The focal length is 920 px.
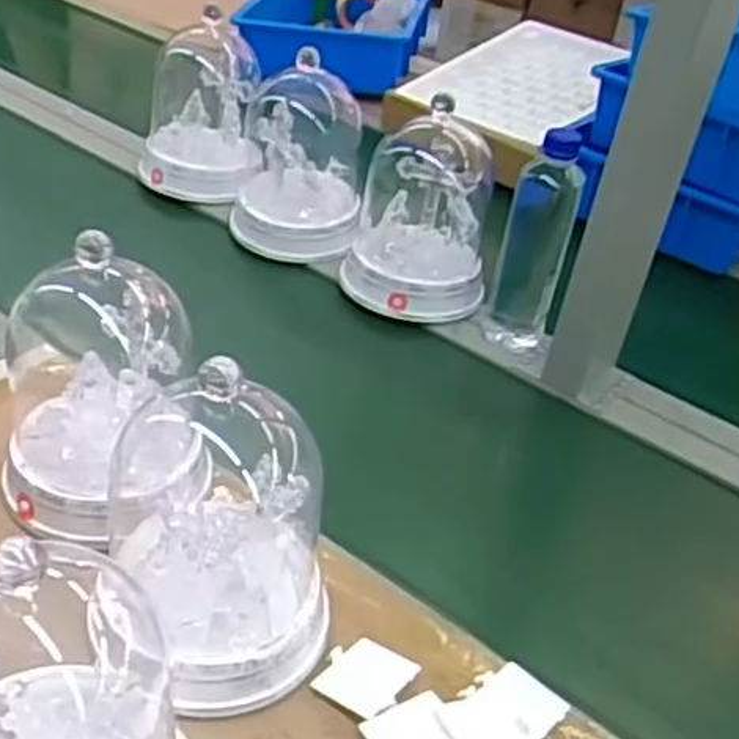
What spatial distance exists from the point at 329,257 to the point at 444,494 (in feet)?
1.02

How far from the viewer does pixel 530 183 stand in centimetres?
87.0

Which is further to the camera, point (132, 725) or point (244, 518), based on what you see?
point (244, 518)

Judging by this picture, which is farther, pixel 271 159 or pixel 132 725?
pixel 271 159

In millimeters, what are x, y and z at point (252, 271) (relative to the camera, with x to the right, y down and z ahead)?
(-140, -117, 1102)

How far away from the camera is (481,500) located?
1.07 m

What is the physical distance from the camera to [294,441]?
0.55m

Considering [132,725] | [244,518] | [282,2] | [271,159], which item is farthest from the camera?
[282,2]

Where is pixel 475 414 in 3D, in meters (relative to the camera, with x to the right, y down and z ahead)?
(0.117, 0.050, 1.023)

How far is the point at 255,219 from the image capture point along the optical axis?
1038 millimetres

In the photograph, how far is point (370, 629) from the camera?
0.62 meters

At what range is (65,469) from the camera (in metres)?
0.66

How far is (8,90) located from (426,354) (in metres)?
0.68

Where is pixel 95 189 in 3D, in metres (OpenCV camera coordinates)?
(-0.354, -0.232, 1.185)

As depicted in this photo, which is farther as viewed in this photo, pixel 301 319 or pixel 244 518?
pixel 301 319

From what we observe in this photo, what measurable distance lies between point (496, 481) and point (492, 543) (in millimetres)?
92

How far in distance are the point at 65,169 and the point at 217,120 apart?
0.710 ft

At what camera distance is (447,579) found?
1.14 metres

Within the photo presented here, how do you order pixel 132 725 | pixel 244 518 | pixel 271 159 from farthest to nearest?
pixel 271 159, pixel 244 518, pixel 132 725

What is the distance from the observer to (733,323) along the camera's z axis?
66.38 inches

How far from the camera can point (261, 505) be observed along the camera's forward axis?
0.52 m

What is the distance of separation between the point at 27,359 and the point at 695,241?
0.78 metres

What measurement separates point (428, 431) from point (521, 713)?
52.5 centimetres
